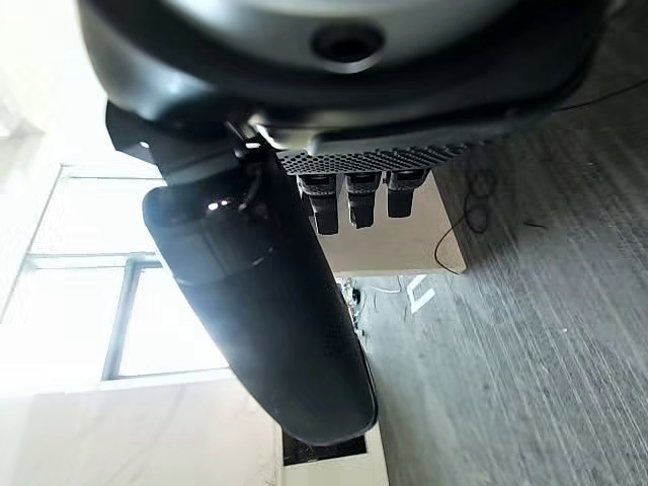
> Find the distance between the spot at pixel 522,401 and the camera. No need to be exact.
I'd estimate 94 cm.
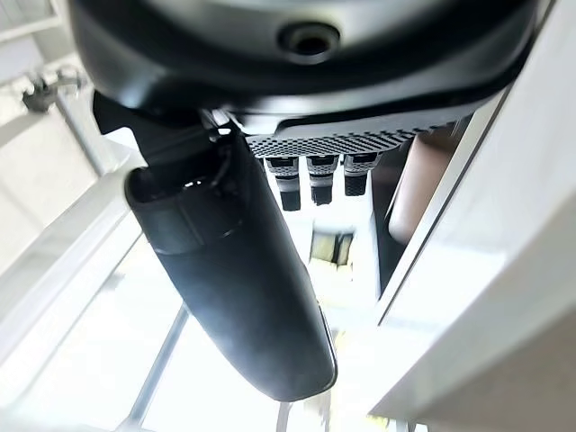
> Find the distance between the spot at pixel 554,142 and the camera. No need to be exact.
I'd estimate 13 cm.
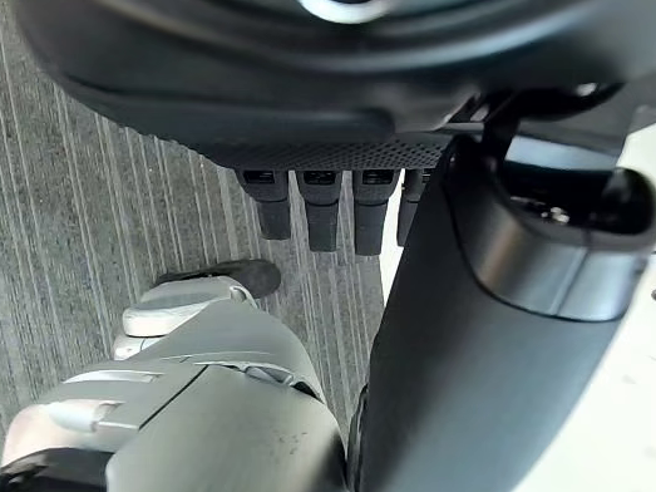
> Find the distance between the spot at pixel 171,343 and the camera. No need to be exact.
I'd estimate 15 cm.
